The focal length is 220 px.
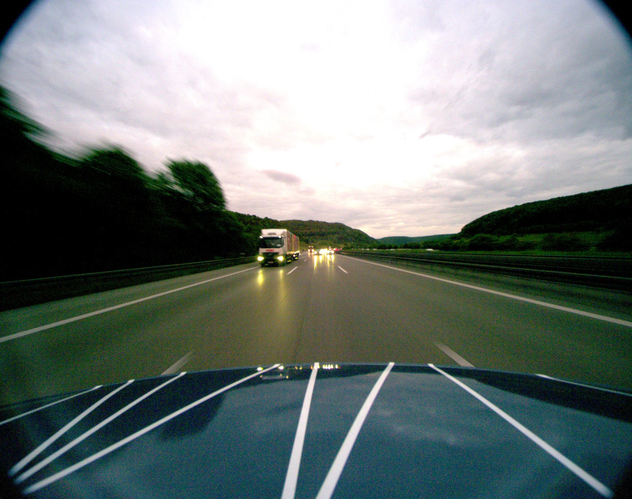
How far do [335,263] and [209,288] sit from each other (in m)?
15.9

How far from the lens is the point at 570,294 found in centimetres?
756

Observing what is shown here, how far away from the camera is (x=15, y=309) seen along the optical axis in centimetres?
678

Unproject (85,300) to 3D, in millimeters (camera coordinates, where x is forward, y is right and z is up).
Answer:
(8044, -8382, -1756)

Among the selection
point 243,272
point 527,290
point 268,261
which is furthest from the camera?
point 268,261

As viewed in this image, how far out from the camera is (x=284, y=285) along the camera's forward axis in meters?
10.4

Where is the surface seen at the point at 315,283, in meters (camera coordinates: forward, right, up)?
(11.43, -0.11, -1.59)

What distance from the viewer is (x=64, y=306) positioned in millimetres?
7204

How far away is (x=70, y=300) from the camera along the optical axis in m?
8.20

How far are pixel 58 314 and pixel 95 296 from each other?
2.83 meters

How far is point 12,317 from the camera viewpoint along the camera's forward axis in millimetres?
6052

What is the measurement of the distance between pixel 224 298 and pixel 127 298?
3759mm

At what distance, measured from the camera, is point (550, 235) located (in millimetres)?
79947

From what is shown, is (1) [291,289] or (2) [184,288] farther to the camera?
(2) [184,288]

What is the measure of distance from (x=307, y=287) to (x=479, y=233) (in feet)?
285

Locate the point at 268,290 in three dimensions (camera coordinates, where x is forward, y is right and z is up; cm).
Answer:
(928, -203, -161)

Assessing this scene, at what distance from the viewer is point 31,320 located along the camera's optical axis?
5.81 m

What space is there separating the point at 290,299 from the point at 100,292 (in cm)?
875

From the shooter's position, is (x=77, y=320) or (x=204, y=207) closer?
(x=77, y=320)

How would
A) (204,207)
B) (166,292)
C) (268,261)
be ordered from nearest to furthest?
(166,292) → (268,261) → (204,207)

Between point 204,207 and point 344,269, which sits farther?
point 204,207

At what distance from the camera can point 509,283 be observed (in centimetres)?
866

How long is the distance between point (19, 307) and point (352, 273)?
14.2 meters
